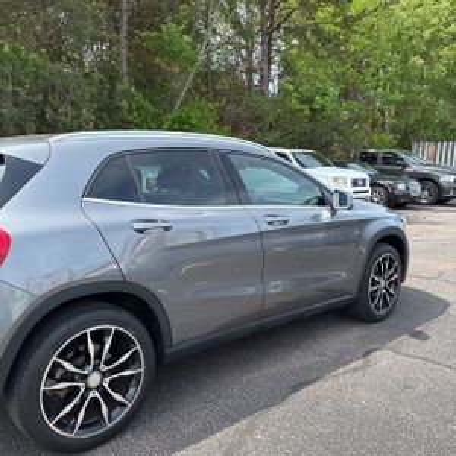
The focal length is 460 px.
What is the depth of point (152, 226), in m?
2.221
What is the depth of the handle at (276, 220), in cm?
289.2
